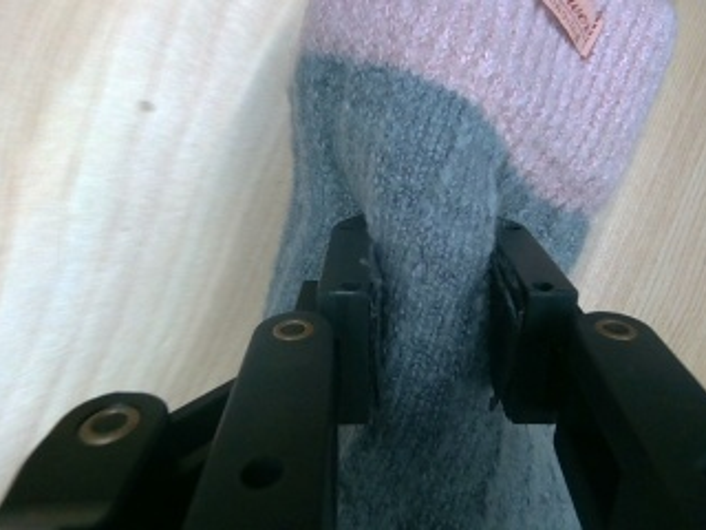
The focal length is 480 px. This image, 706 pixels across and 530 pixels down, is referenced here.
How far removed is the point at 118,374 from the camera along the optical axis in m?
0.157

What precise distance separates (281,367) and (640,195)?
15.8 cm

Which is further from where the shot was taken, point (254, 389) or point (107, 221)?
point (107, 221)

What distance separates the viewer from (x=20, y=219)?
15.9 cm

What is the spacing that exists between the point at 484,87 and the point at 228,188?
101 mm

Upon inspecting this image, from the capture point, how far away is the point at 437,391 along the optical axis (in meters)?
0.088

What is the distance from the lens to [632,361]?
2.49 inches

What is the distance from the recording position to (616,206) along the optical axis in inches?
6.54

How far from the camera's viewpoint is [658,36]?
88 mm

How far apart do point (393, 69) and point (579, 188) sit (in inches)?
1.72

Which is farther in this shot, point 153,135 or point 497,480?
point 153,135

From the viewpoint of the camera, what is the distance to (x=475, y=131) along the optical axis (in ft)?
0.280

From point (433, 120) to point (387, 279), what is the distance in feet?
0.099

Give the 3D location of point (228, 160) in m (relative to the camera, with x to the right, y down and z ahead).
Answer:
(-0.041, -0.035, 0.162)

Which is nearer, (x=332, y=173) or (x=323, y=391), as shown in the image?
(x=323, y=391)

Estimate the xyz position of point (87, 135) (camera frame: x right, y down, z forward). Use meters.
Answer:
(-0.085, -0.042, 0.161)

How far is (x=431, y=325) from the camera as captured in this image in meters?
0.087
